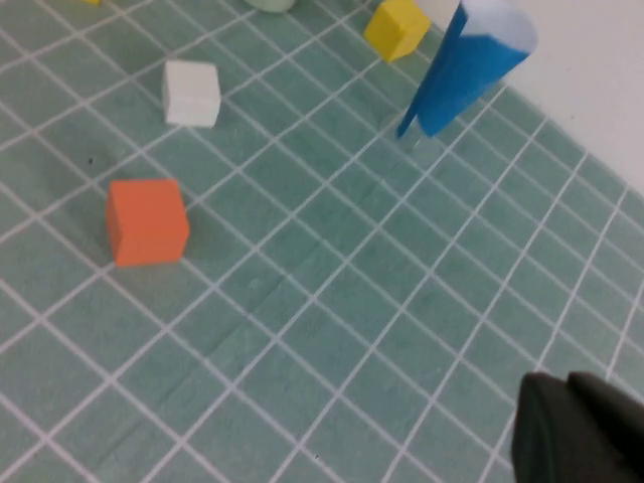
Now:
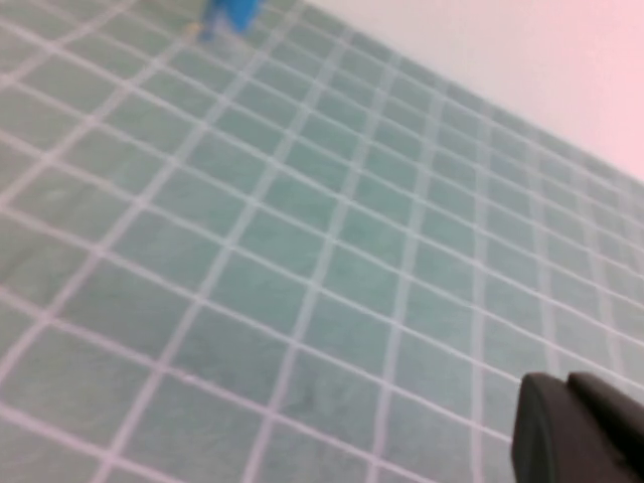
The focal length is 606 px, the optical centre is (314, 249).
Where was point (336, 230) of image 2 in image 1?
[458, 353]
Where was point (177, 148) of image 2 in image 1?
[347, 251]
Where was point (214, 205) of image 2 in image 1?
[362, 312]
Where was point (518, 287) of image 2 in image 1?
hidden
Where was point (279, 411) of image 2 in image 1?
out of view
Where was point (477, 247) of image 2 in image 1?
hidden
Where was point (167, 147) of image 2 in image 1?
[340, 249]
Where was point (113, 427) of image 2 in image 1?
out of view
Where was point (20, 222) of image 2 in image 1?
[219, 310]
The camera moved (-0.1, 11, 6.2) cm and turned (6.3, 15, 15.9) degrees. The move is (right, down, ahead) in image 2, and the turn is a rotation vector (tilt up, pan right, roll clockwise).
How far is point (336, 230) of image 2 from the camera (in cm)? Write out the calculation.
In image 1: (458, 353)
Lens distortion: small
With the camera's turn undone = (458, 353) rotated by (-6.3, -15, -15.9) degrees = (332, 396)
Shift in y = 396 - 230 = 166 px
Pixels from centre = 396 - 249 = 147 px
Depth = (focal length * move down - pixels from centre * move ahead) / shift = (606 * 11 - 147 * 6.2) / 166 = (6666 - 911.4) / 166 = 5754.6 / 166 = 34.7 cm
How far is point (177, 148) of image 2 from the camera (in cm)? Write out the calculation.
In image 1: (347, 251)
Lens distortion: small
With the camera's turn undone = (347, 251) rotated by (-6.3, -15, -15.9) degrees = (197, 331)
Shift in y = 331 - 148 = 183 px
Pixels from centre = 331 - 249 = 82 px
Depth = (focal length * move down - pixels from centre * move ahead) / shift = (606 * 11 - 82 * 6.2) / 183 = (6666 - 508.4) / 183 = 6157.6 / 183 = 33.6 cm
